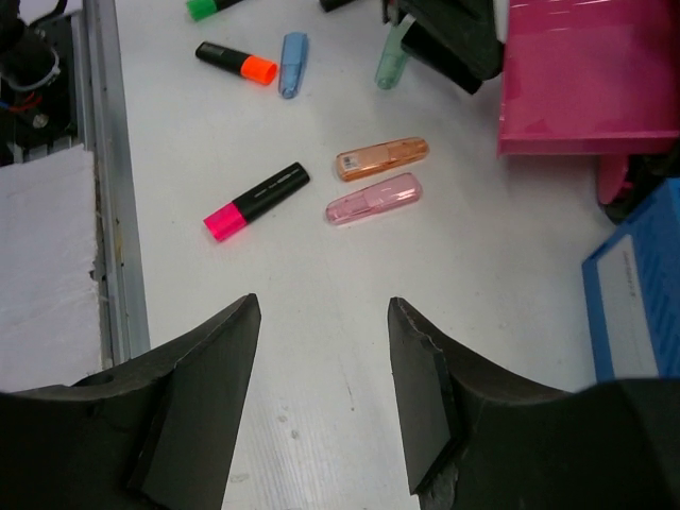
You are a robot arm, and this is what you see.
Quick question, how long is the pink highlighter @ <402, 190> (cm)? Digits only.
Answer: 8.7
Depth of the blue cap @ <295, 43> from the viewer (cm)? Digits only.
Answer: 45.0
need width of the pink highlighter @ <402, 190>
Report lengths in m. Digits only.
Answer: 0.024
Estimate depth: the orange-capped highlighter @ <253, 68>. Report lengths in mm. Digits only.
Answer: 445
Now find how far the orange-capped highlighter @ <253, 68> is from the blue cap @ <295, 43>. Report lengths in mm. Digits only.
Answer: 54
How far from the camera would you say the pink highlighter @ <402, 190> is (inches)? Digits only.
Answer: 14.4
